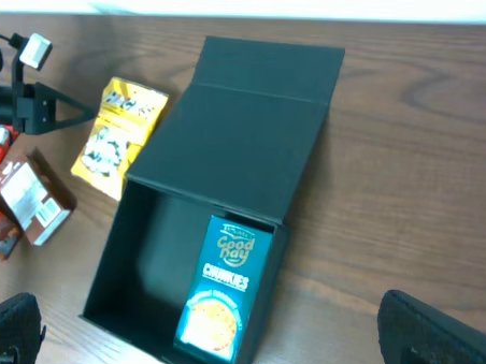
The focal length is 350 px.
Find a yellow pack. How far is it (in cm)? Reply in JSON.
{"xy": [132, 105], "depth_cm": 51.1}
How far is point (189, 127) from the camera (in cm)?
45.8
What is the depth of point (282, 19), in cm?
48.4
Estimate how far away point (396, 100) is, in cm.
41.0
